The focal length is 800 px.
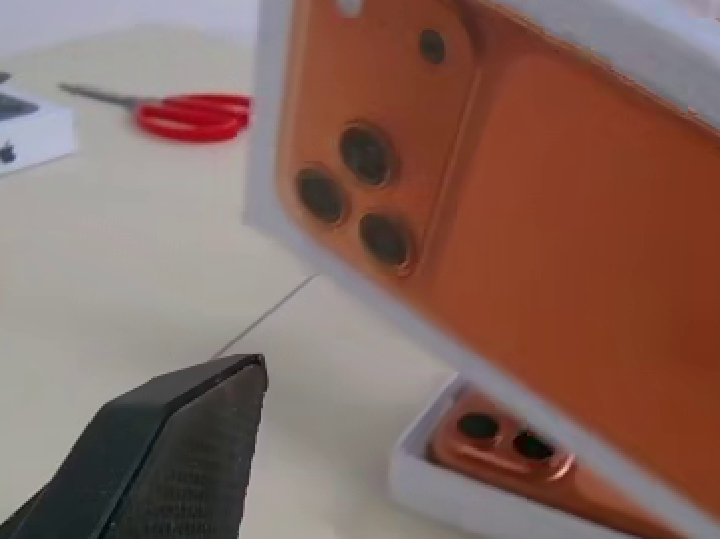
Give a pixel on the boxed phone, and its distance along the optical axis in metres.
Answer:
(501, 443), 0.246 metres

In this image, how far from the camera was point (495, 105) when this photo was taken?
16.1 centimetres

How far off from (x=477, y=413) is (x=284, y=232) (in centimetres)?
9.0

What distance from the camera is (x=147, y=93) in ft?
2.13

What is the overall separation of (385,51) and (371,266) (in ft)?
0.18

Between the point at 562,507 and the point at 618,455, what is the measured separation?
63 mm

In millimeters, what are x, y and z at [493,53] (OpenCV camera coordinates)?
(26, -42, 156)

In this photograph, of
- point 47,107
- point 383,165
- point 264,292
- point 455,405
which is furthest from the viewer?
point 47,107

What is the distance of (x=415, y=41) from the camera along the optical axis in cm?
16.9

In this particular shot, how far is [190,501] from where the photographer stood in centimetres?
7.8

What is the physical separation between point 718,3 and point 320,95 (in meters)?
0.09

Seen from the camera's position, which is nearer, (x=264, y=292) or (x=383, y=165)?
(x=383, y=165)

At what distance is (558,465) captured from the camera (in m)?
0.24

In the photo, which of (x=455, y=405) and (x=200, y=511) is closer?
(x=200, y=511)

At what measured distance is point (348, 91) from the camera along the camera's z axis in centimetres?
18.9

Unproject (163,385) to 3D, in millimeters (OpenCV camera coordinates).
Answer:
(-20, 12, 86)

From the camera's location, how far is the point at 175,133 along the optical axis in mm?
556

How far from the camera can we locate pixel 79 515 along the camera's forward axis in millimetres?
65
